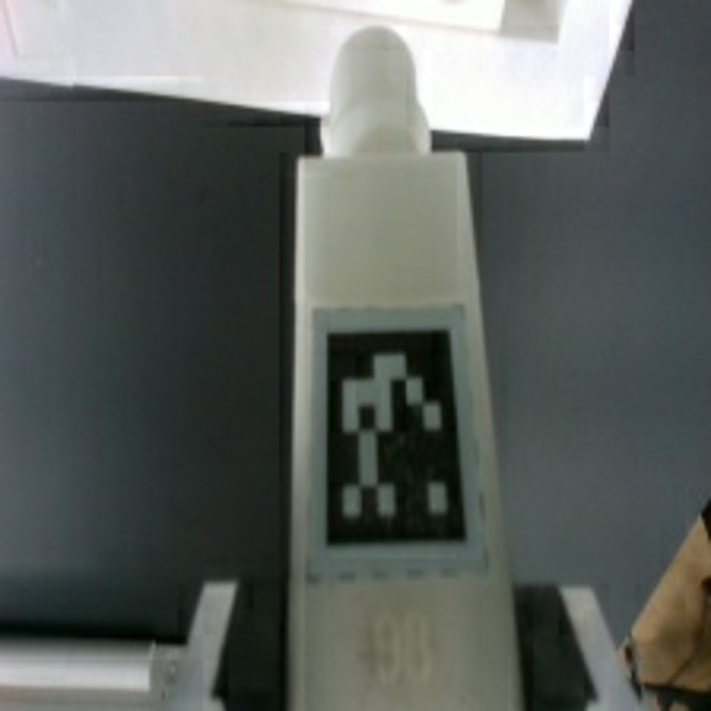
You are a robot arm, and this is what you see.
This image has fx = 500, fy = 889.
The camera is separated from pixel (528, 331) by 10.0 inches.
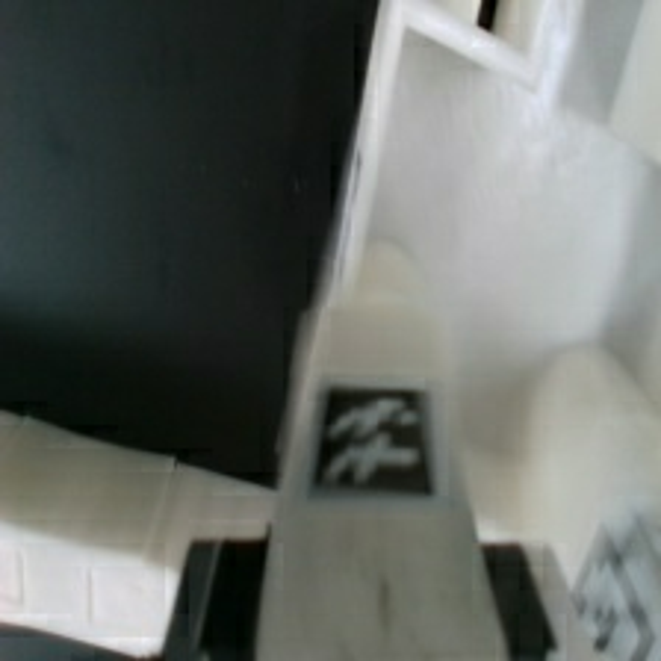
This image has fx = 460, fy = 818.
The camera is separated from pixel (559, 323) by 5.7 inches.
